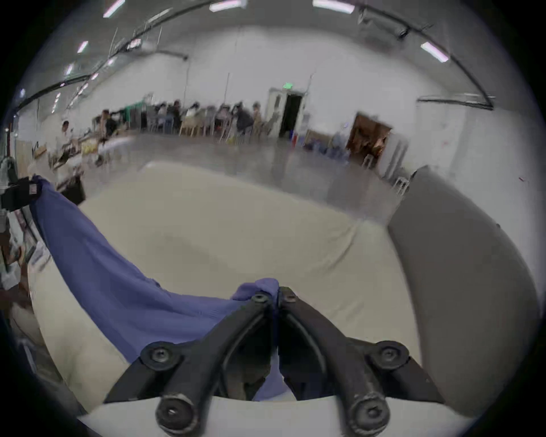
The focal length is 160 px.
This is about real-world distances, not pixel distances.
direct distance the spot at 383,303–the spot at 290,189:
2.25 metres
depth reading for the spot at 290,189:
2.58 metres
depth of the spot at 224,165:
2.81 metres
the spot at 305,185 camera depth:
2.79 metres
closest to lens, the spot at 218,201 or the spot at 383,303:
The spot at 383,303
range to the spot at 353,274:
0.61 metres
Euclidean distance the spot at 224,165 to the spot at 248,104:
4.67 metres
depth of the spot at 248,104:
5.60 metres
